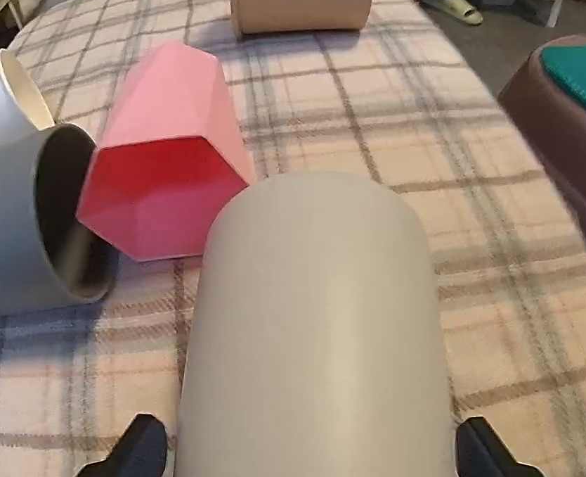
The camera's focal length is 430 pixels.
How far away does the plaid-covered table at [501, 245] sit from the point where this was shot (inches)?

about 6.8 inches

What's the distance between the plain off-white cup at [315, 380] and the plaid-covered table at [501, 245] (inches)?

about 5.0 inches

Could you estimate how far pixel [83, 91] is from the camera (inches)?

about 10.8 inches

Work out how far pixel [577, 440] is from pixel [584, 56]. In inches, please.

about 16.5 inches

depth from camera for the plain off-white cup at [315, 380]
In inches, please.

about 3.3 inches

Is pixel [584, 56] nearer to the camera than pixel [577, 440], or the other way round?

pixel [577, 440]

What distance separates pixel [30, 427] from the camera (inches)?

about 5.5 inches

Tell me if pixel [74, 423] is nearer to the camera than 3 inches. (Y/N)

N

